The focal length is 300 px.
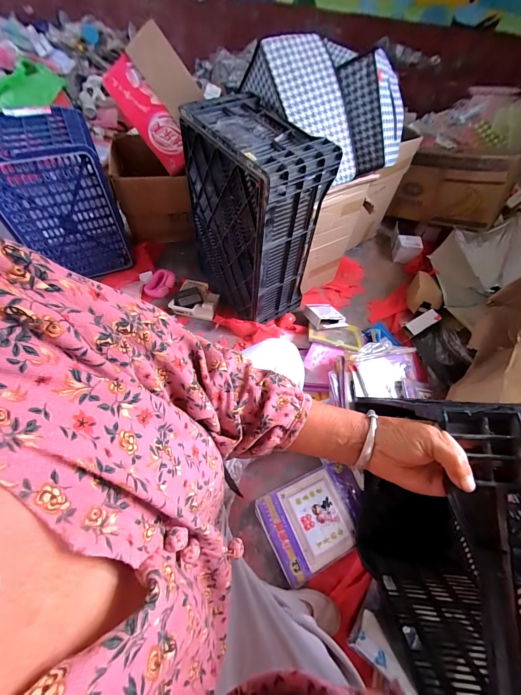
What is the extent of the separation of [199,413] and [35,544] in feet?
0.478

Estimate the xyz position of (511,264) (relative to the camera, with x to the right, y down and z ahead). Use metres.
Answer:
(1.132, -0.373, 1.331)

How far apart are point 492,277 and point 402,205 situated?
21.51 inches

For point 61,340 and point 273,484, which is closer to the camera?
point 61,340

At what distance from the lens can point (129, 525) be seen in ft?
0.535

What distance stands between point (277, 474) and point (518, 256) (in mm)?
1427

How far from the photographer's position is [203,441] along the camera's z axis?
270 mm

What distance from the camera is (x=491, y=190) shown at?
1299 mm

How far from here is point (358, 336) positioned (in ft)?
3.714

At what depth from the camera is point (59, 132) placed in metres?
0.872

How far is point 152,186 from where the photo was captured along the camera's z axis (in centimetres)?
111.3

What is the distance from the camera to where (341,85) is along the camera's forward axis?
94.8cm

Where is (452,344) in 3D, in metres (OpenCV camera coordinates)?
(0.732, -0.010, 1.125)

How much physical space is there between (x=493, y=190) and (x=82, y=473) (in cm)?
175.9

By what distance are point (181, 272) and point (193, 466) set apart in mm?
1166

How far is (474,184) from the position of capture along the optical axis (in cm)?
132.2

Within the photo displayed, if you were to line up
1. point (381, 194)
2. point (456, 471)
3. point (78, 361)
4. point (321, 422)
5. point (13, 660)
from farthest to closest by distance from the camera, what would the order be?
point (381, 194) > point (321, 422) > point (456, 471) > point (78, 361) > point (13, 660)

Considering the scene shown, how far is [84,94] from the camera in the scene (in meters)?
1.734

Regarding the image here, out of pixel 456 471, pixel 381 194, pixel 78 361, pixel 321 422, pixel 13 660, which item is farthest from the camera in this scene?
pixel 381 194

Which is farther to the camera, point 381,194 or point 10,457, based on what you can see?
point 381,194

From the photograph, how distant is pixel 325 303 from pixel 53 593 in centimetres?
118.7

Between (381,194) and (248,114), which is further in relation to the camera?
(381,194)

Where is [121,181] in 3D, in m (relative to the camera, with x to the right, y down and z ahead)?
(-0.526, -0.628, 1.118)
